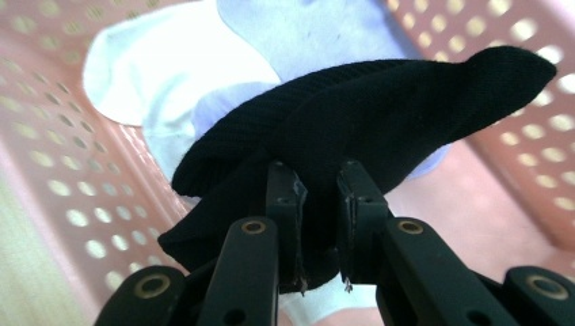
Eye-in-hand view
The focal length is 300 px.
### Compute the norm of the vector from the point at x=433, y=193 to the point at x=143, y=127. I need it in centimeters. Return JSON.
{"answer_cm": 18.6}

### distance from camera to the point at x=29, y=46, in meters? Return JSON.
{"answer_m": 0.159}

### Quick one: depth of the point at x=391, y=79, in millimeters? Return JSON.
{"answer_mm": 110}

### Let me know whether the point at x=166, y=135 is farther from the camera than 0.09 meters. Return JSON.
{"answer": true}

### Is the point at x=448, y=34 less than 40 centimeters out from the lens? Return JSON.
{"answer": true}

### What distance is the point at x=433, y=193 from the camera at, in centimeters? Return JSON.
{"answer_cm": 18.4}

